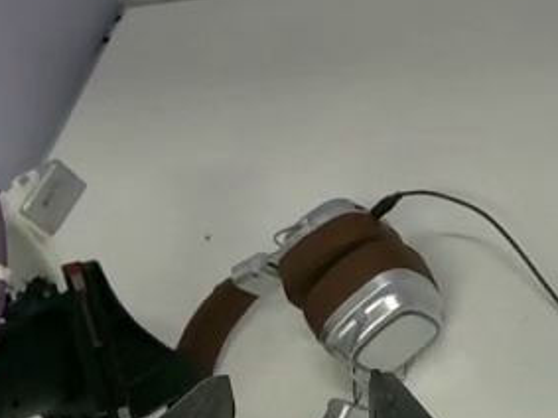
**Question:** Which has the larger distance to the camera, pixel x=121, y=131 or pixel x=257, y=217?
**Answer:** Pixel x=121, y=131 is the farther one.

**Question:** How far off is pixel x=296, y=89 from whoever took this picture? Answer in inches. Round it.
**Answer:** About 25in from the camera.

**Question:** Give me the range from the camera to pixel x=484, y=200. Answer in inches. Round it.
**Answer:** 19in from the camera.

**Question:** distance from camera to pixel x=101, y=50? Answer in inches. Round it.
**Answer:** It's roughly 36in from the lens.

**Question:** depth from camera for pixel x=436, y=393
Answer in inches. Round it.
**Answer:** Maybe 17in.

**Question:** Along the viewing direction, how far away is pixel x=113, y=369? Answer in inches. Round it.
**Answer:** About 17in.

